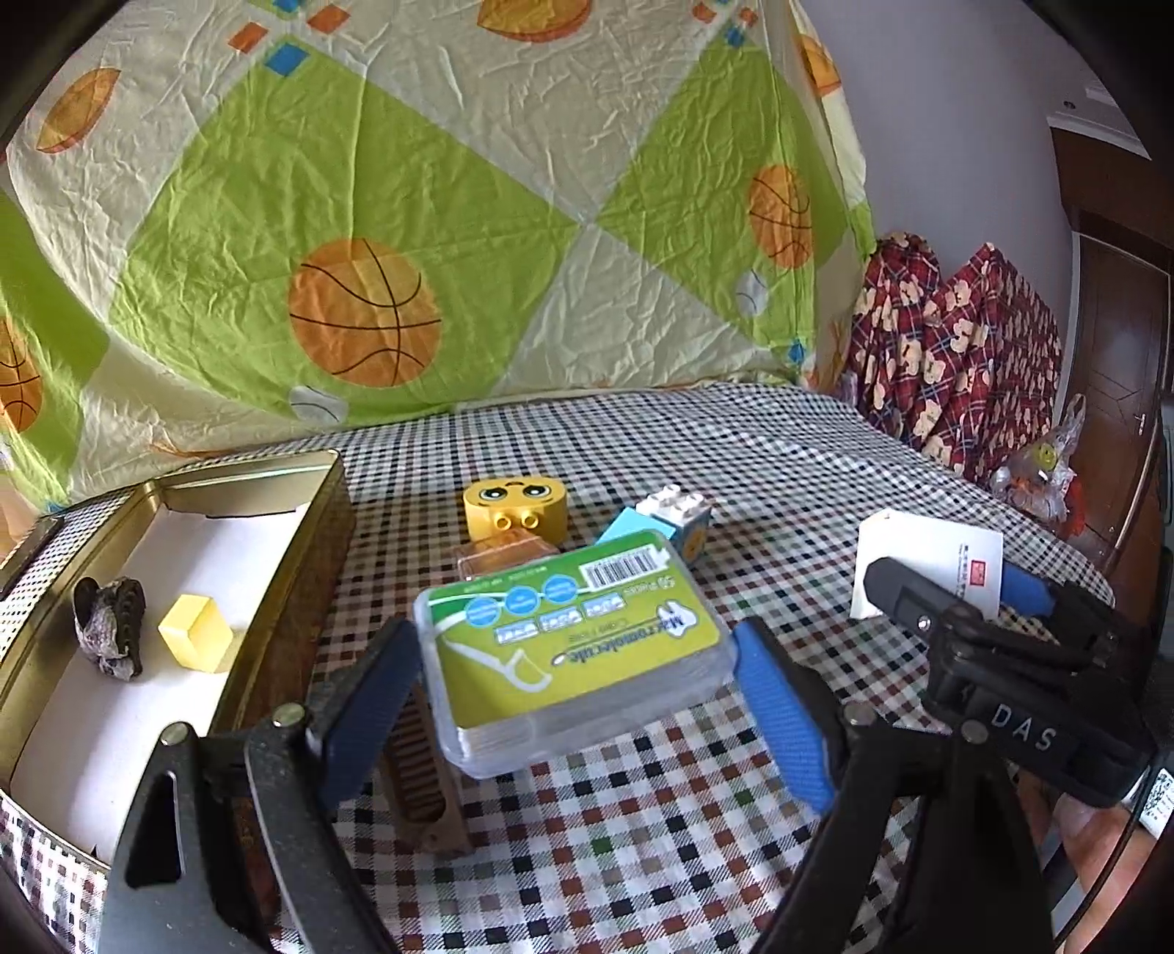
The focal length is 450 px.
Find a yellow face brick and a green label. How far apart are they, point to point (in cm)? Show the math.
Yellow face brick: pixel (516, 507), depth ≈ 25.7 cm
Green label: pixel (566, 632), depth ≈ 10.9 cm
Gap in the image plane ≈ 4.3 cm
Depth gap = 25.7 - 10.9 = 14.8 cm
Straight-line distance = sqrt(gap in the image plane^2 + depth gap^2) = sqrt(4.3^2 + 14.8^2) = 15.4 cm
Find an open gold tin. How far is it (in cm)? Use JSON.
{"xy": [323, 514], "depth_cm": 23.0}
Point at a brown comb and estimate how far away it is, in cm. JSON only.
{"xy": [426, 778], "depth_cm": 12.7}
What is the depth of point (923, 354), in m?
0.604
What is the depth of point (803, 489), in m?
0.341
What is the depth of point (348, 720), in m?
0.072
